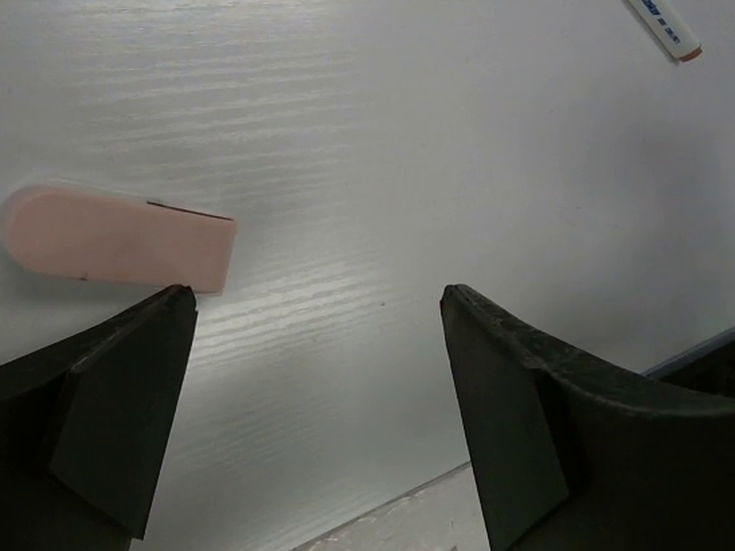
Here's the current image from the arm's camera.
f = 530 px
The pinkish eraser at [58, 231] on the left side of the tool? yes
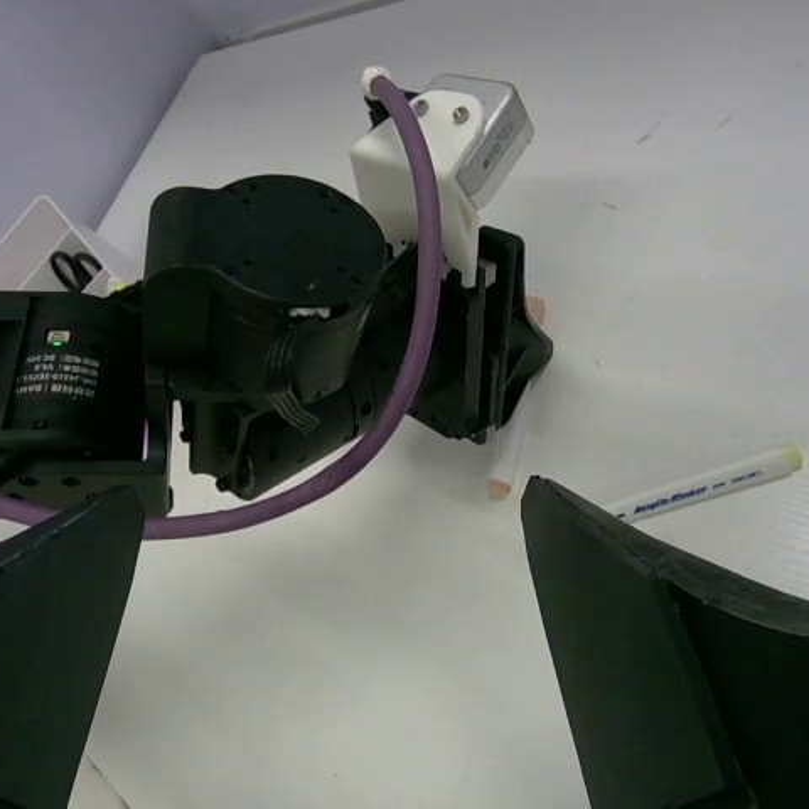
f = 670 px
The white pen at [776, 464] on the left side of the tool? no
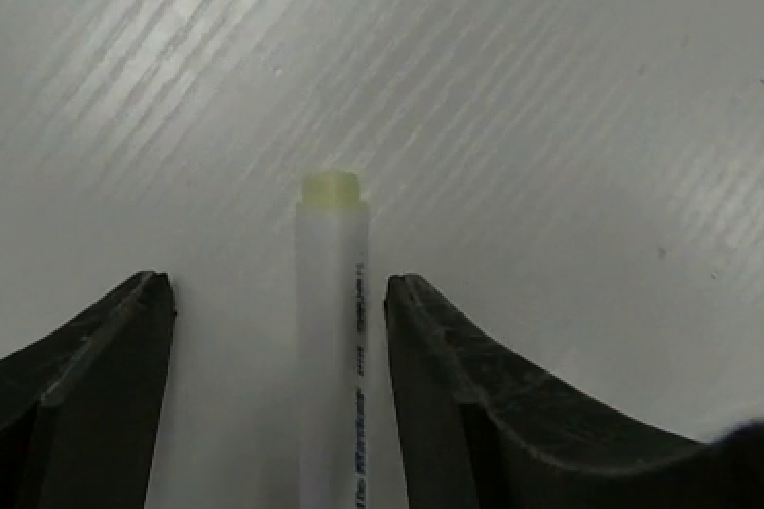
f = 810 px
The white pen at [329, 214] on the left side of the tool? no
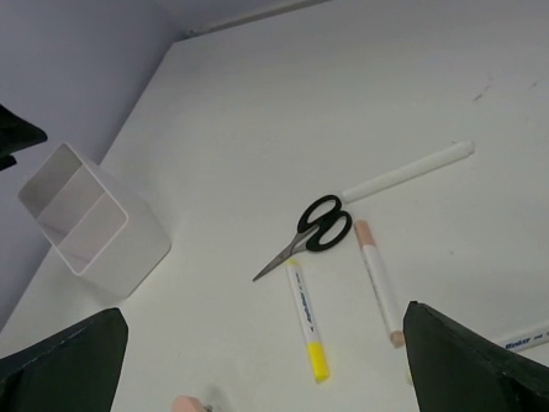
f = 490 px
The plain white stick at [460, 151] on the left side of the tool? no
